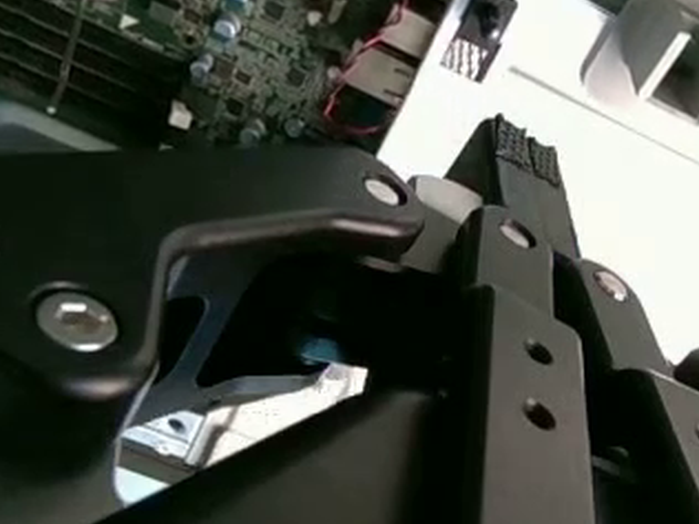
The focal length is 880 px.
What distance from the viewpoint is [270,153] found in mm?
116

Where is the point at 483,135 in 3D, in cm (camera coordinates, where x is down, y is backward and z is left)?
(-2.4, -17.0, -2.6)

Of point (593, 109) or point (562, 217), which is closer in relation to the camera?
point (562, 217)

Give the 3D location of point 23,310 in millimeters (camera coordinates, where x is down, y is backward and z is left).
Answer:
(4, -76, 27)

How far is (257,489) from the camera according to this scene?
0.074 meters

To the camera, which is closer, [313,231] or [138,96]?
[313,231]

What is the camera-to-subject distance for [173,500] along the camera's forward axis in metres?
0.070

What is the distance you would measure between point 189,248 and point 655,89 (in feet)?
0.886

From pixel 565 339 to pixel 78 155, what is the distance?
0.192ft

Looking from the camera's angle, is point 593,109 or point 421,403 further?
point 593,109

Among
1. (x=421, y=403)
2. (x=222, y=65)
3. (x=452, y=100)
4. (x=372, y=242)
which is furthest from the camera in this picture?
(x=222, y=65)

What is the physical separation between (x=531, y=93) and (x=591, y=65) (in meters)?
0.027

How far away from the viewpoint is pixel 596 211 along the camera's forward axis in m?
0.394

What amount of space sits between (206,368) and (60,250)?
2.9cm

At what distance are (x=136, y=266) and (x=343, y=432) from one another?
0.083ft

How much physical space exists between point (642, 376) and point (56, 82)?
1.050 ft

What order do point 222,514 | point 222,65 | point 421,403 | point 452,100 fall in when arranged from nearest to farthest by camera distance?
point 222,514 < point 421,403 < point 452,100 < point 222,65

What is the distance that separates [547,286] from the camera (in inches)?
4.69

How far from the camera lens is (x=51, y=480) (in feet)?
0.251

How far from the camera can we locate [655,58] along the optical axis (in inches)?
12.40

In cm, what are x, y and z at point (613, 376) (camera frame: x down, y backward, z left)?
(1.5, -11.0, -3.4)

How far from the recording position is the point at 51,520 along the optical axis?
2.90 inches

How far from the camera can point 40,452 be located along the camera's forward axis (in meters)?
0.075
